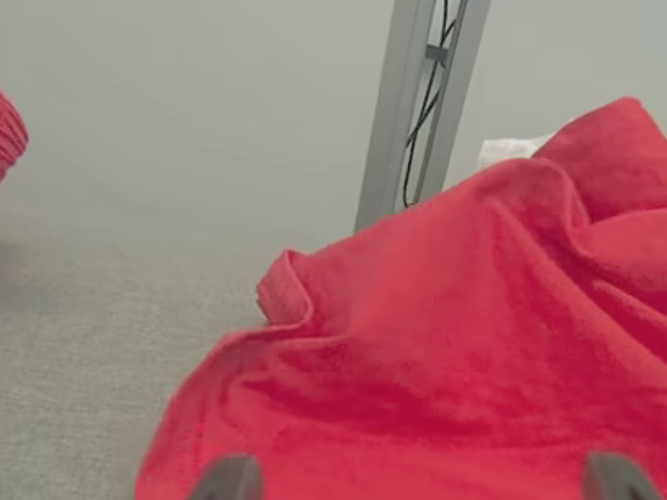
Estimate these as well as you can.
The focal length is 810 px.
Compute the depth of the point near 566,351 in camera coordinates. (in centimetres) A rough figure will do. Return JSON.
=> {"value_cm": 27}
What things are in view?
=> In view are a red cloth, part of another red item at the left edge, a bit of something white, a metal post with black cables, a grey textured surface, a pale backdrop and two gripper tips.
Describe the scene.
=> A large, rumpled red cloth fills much of the lower right, lying over a grey textured surface. Behind it are a pale backdrop and a slanted metal post with dark cables, and part of another red item shows at the left edge. Two blurry dark gripper tips are visible along the bottom.
Next, the distance between the point near 566,351 and point 13,25. (in centimetres) A rough figure will do. Return JSON.
=> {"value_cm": 52}
How far away does point 315,41 sit from the point where this was shot in centimetres? A rough figure will do. Return JSON.
=> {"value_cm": 65}
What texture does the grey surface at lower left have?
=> It has a fine, woven-looking, speckled texture.
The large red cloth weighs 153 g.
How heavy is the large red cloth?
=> The large red cloth weighs 153 g.
